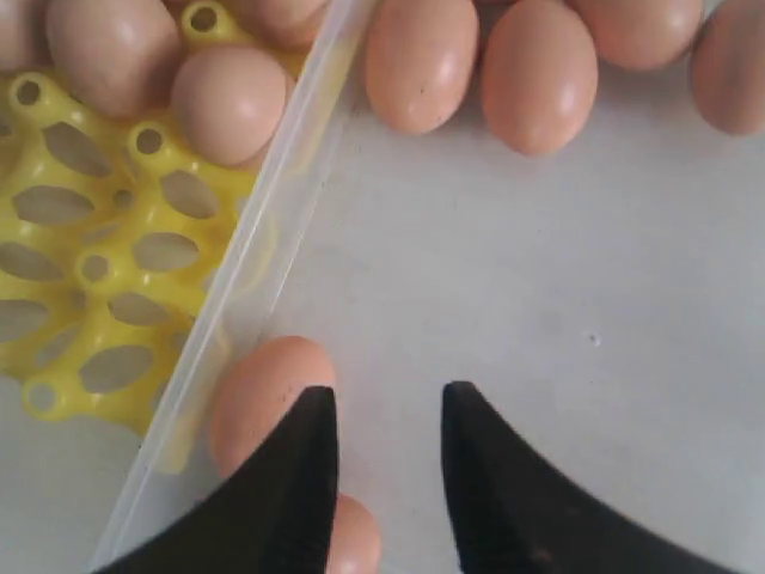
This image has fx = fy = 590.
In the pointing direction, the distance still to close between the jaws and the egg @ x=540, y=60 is 12.1 centimetres.
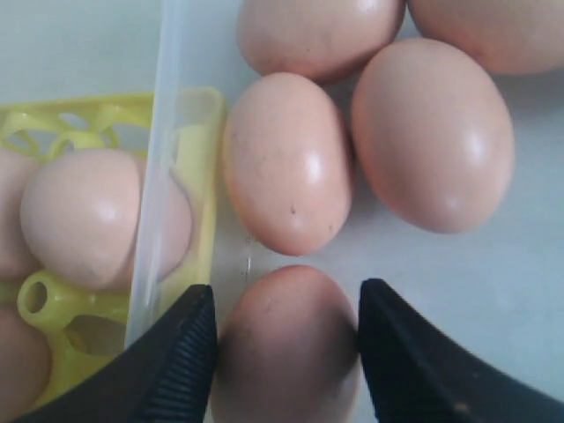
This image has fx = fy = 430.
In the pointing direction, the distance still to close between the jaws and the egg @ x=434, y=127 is 0.8 centimetres.
